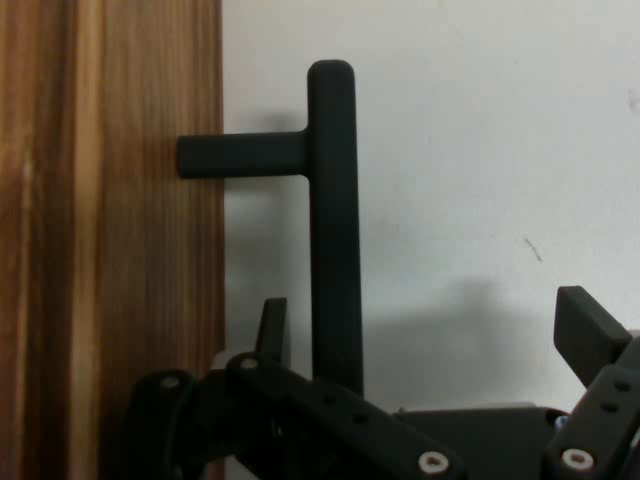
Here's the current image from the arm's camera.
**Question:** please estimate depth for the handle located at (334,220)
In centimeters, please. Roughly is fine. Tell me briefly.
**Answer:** The handle located at (334,220) is at a depth of 18 cm.

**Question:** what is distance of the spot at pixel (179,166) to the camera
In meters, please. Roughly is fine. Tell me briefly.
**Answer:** Relative to the camera, the spot at pixel (179,166) sits at a depth of 0.18 m.

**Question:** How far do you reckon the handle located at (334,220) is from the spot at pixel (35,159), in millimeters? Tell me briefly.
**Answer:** The distance from the handle located at (334,220) to the spot at pixel (35,159) is 84 mm.

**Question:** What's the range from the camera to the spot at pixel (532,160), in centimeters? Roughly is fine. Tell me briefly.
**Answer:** In camera coordinates, the spot at pixel (532,160) has a depth of 23 cm.

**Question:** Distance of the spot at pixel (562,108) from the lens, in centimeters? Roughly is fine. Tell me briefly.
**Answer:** The distance between the lens and the spot at pixel (562,108) is 23 cm.

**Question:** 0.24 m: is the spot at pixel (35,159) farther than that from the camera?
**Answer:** Nope

